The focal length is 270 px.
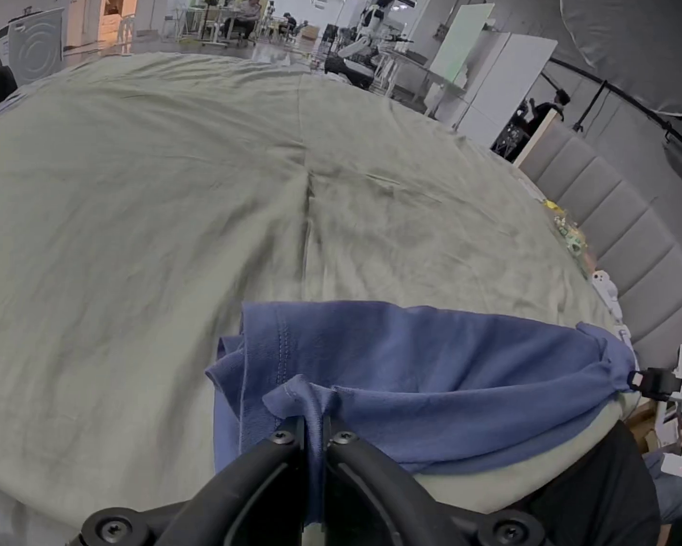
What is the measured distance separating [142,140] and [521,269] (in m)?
0.531

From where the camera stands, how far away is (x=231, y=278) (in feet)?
0.558

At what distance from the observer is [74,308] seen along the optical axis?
11.2cm

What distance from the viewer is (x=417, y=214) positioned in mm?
321

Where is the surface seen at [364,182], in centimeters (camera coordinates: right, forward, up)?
(2.9, 31.9, 10.8)

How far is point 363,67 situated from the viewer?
10.433 ft

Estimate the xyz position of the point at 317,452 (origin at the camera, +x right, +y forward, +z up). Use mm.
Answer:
(-7, 81, -61)

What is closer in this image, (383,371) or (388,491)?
(388,491)

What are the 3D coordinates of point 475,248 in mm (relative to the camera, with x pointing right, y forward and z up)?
(175, 334, 35)

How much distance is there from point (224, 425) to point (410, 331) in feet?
0.378

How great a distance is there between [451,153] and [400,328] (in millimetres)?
641

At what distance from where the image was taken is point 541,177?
3.292 feet

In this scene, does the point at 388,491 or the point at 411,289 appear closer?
the point at 388,491

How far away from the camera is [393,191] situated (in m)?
0.335

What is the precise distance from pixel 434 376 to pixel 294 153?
0.277m

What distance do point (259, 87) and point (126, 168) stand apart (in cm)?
38.3

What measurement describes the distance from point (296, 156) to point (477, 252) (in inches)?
9.82

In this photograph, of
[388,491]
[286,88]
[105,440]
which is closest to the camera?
[388,491]

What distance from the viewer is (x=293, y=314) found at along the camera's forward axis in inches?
5.07

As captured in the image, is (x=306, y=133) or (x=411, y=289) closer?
(x=411, y=289)

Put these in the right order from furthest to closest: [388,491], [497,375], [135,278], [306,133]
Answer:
1. [306,133]
2. [497,375]
3. [135,278]
4. [388,491]

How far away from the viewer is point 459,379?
15.7 cm

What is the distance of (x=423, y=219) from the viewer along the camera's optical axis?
319 millimetres
